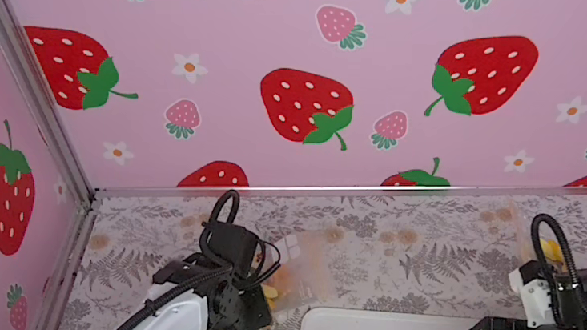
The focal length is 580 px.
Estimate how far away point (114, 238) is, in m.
1.161
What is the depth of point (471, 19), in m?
0.981
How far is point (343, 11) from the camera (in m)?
0.975
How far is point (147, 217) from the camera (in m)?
1.203
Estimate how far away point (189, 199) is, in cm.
123.6
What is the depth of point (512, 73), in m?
1.068
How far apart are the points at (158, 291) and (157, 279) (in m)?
0.022
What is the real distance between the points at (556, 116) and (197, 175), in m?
0.744
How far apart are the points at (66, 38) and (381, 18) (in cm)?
53.9
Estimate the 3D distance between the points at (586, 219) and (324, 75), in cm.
61.0
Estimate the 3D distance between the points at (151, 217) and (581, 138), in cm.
89.0
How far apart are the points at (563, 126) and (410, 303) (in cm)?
47.4
